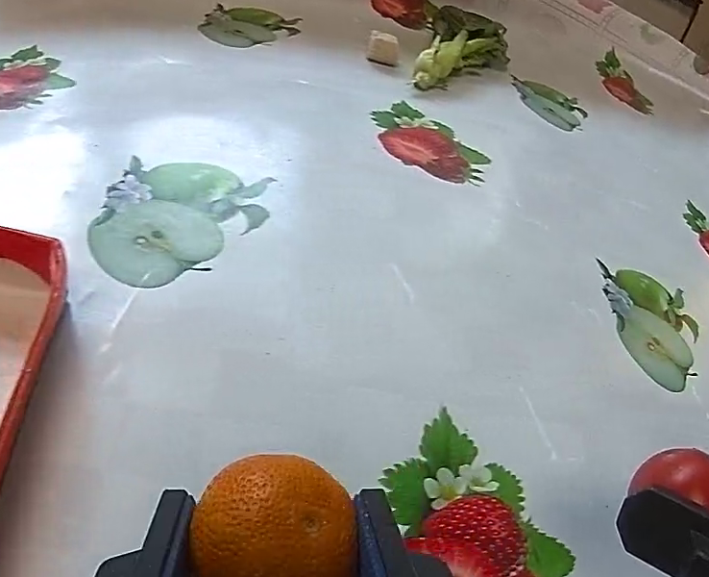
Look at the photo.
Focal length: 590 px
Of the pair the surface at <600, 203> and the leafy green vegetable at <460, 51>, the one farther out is the leafy green vegetable at <460, 51>.
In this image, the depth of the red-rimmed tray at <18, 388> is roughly 15 cm.
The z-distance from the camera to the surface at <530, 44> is 57 cm.
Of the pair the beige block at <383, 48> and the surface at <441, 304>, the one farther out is the beige block at <383, 48>.
